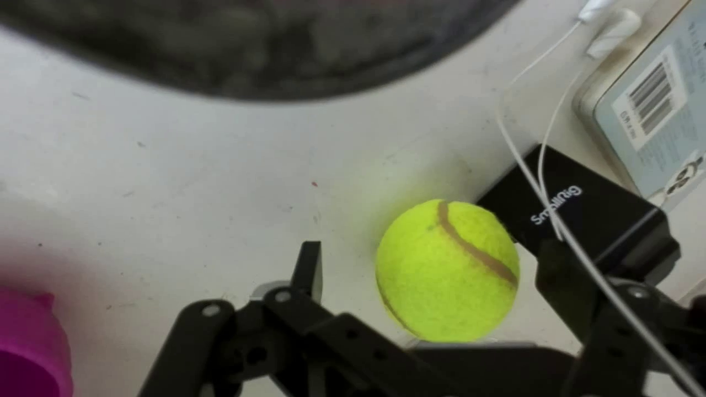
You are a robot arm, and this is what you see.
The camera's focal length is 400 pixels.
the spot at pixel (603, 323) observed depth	9.4 centimetres.
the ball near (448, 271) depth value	15.8 centimetres.
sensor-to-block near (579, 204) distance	17.3 centimetres.
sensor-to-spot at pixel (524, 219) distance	18.7 centimetres.
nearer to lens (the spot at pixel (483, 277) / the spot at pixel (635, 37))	The spot at pixel (483, 277).
